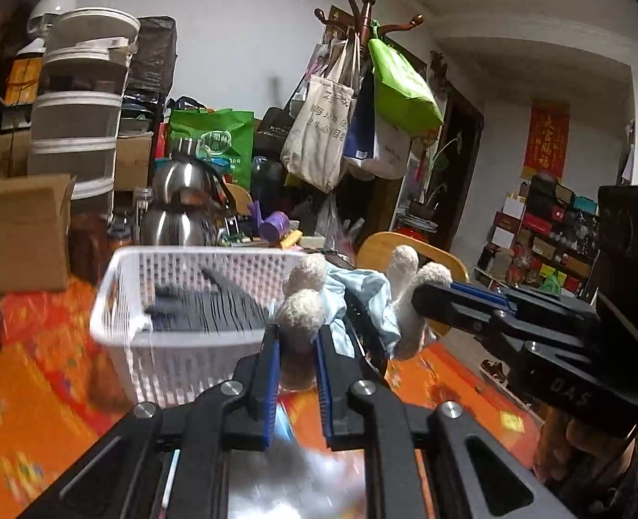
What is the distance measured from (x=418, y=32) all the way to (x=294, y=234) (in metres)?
2.235

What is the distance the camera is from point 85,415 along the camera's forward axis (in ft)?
0.666

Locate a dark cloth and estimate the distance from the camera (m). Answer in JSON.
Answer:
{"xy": [207, 309], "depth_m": 0.322}

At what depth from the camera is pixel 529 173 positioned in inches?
90.40

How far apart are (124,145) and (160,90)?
0.256 m

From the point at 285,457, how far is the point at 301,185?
1.159 metres

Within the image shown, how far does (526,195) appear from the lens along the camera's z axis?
7.367 feet

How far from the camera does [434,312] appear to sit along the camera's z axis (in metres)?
0.140

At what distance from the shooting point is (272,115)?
4.578 feet

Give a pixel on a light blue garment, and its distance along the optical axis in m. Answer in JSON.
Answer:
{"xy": [374, 293], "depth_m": 0.152}

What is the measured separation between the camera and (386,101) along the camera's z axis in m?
0.787

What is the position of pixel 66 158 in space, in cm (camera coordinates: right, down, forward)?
(-50.7, -20.9, 37.9)

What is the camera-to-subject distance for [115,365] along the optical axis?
0.210m

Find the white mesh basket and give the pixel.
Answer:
[174,336]

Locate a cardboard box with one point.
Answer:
[21, 230]

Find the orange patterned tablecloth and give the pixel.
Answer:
(26, 406)

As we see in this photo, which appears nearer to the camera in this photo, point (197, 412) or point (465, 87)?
point (197, 412)

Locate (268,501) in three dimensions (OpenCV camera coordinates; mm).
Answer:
(-38, 211, 178)

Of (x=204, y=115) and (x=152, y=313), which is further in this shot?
(x=204, y=115)

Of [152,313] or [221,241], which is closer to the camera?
[152,313]

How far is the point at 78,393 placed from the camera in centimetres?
22.2

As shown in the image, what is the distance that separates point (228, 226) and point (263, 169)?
657mm
